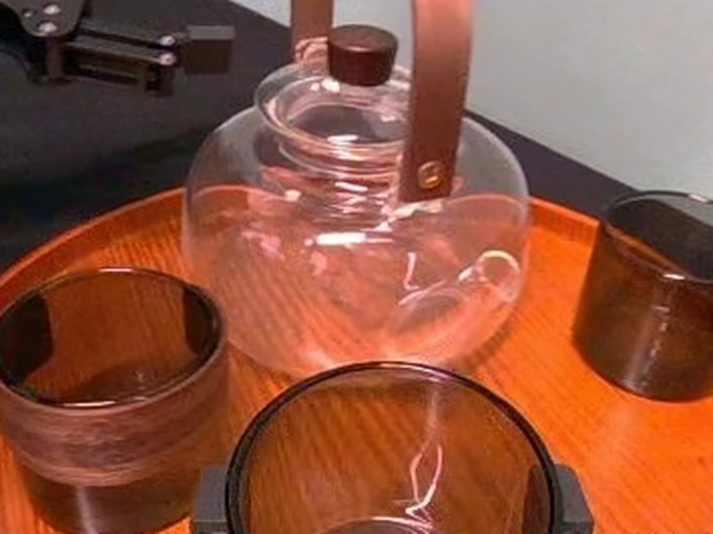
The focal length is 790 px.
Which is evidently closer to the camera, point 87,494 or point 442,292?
point 87,494

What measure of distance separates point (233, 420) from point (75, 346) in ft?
0.205

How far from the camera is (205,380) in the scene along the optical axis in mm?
230

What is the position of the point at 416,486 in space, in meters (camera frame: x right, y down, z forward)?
(0.015, 0.055, 0.199)

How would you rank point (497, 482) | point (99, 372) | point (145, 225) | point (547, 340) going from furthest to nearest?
point (145, 225) > point (547, 340) > point (99, 372) > point (497, 482)

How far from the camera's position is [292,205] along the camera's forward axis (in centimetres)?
28.0

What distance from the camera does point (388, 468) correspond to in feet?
0.650

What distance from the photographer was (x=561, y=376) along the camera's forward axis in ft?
1.054

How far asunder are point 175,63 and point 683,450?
9.38 inches

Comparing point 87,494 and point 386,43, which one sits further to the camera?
point 386,43

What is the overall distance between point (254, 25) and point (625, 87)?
14.01 inches

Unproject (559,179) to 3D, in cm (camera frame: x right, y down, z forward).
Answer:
(12.3, -5.3, 47.8)

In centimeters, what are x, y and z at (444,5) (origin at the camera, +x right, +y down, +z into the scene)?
(2.6, -7.7, 23.2)

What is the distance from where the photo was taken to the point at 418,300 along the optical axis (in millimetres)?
280

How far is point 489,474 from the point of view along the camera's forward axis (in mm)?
185

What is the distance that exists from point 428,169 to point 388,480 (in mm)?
104

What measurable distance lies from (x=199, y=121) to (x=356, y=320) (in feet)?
0.921

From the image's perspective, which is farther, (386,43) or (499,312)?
(499,312)

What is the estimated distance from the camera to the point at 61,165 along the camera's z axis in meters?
0.456

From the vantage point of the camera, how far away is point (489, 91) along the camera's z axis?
549mm

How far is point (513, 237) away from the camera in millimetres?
308

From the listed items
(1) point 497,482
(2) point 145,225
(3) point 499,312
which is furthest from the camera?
(2) point 145,225

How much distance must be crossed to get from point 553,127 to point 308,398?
1.249ft
